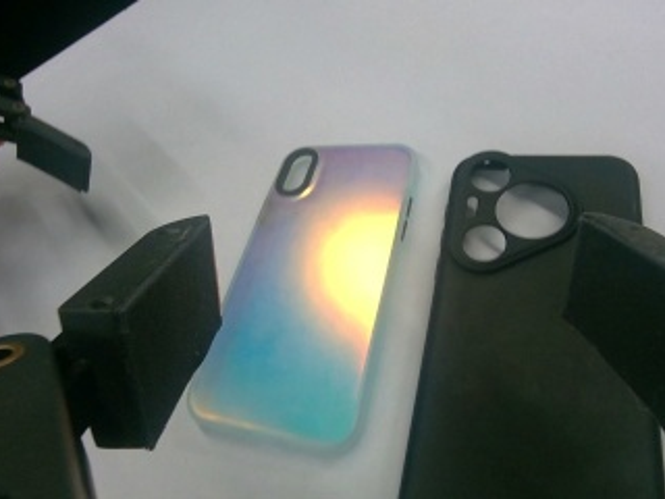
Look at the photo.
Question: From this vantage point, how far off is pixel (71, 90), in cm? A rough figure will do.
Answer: 38 cm

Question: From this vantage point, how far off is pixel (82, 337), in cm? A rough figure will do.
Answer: 7 cm

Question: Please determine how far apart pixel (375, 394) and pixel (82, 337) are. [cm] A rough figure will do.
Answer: 13 cm

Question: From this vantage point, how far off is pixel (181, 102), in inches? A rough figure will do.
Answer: 13 in

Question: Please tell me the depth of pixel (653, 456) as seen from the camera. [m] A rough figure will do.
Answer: 0.13 m

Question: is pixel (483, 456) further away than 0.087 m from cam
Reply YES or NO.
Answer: YES

